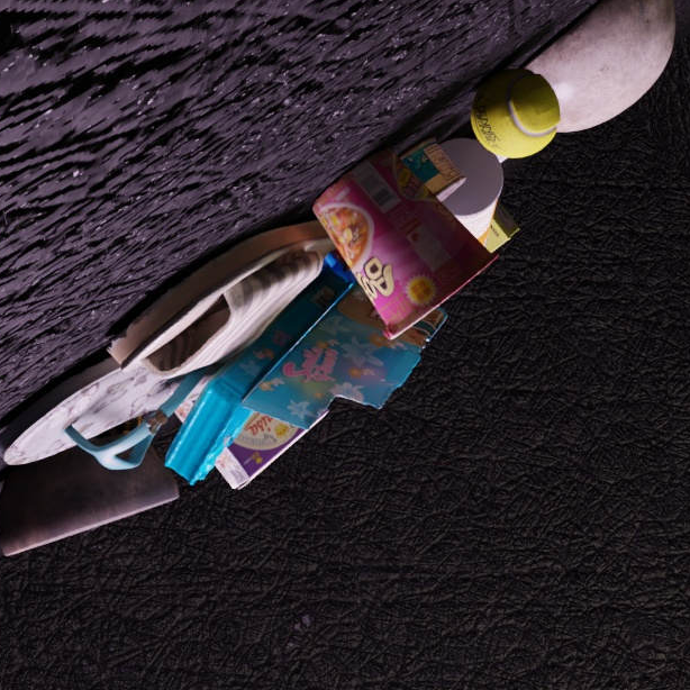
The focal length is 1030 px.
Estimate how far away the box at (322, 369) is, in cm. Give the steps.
Opposite edges: (166, 465), (442, 311)
True size ≈ 24.7 cm
Size in the image = √((442 − 166)² + (465 − 311)²) = 316 px
Depth = focal length × true size / size in the image = 1030 × 24.7 / 316 = 80.5 cm
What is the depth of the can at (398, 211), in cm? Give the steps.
Opposite edges: (327, 235), (481, 236)
True size ≈ 13.0 cm
Size in the image = √((481 − 327)² + (236 − 235)²) = 154 px
Depth = focal length × true size / size in the image = 1030 × 13.0 / 154 = 86.9 cm
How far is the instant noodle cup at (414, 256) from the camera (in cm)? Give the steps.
Opposite edges: (344, 174), (444, 301)
True size ≈ 11.3 cm
Size in the image = √((444 − 344)² + (301 − 174)²) = 162 px
Depth = focal length × true size / size in the image = 1030 × 11.3 / 162 = 71.8 cm
